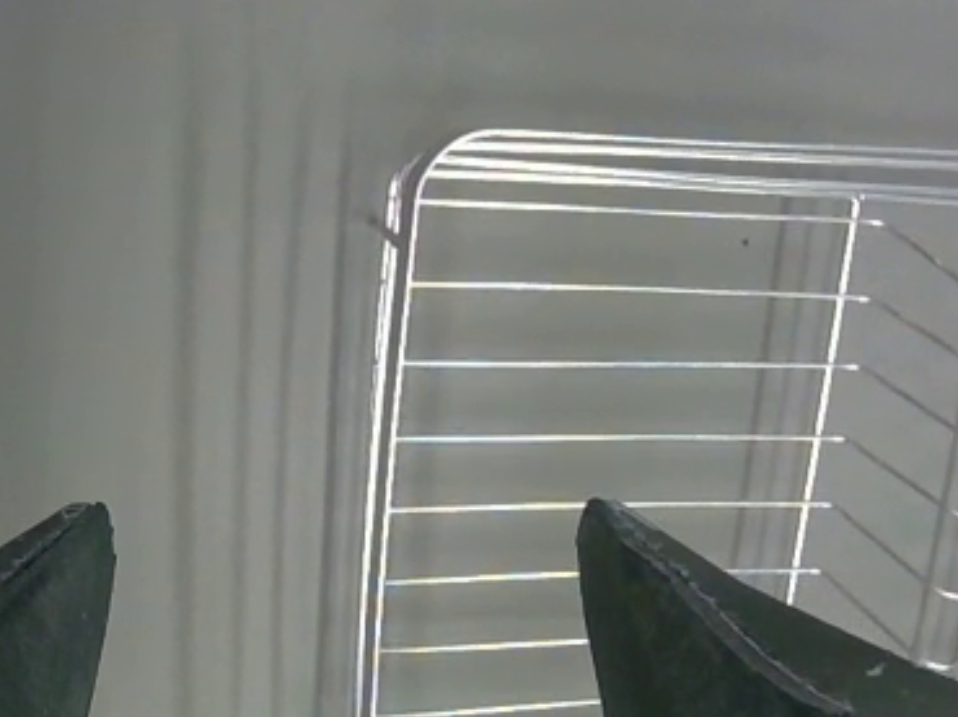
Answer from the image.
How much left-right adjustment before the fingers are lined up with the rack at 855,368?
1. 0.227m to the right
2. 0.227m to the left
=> 1
